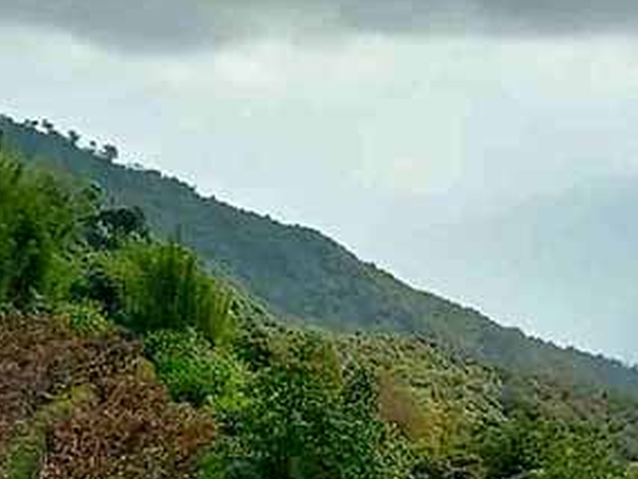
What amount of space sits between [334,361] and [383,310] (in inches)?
2054

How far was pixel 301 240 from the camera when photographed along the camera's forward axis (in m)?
75.5

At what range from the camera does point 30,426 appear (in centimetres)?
1171

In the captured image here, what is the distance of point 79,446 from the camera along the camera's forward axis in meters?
11.2

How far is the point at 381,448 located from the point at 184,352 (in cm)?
322

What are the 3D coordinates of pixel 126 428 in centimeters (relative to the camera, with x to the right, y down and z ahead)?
(-208, 204, 1204)

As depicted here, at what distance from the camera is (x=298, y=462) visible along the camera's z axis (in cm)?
1257

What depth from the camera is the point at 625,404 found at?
44278 mm

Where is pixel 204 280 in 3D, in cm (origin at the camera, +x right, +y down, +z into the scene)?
(-181, 66, 1786)

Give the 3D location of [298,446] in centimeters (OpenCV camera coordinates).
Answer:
(-23, 229, 1250)

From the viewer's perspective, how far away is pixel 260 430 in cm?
1255

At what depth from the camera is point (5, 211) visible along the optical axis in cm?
1647

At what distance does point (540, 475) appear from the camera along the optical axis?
15.8 metres

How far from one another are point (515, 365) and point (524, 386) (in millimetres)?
23777

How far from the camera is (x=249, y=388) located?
14.9 metres
